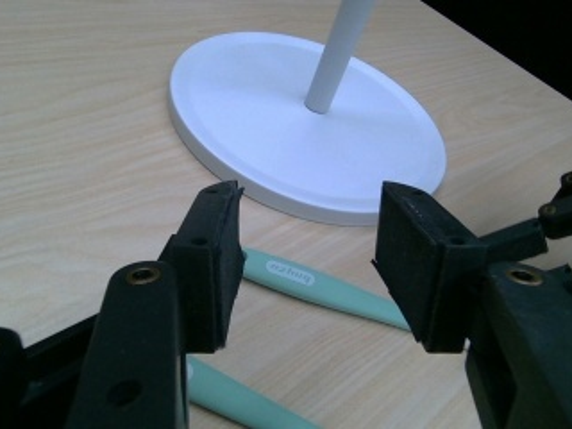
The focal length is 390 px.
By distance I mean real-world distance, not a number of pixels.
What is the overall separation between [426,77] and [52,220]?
372mm

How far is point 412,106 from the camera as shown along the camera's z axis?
326mm

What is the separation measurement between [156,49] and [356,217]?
0.666ft

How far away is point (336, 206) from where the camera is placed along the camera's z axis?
0.220m

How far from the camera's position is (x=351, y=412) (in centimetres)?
15.8

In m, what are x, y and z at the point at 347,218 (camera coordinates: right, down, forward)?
(0.035, 0.003, 0.224)

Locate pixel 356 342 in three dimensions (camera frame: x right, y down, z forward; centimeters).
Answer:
(3.3, 5.9, 18.0)

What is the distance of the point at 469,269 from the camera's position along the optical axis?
77 mm

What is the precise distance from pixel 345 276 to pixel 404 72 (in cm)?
28.0

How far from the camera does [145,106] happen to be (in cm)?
24.7

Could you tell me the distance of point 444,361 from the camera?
0.613 ft

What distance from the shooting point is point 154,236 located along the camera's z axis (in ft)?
0.612

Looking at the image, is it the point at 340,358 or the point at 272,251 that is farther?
the point at 272,251

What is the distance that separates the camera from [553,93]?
0.492 metres

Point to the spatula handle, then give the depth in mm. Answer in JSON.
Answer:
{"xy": [326, 288], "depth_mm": 186}

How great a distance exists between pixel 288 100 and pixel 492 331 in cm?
23.5

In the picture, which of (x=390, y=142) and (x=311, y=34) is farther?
(x=311, y=34)

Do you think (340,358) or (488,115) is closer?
(340,358)
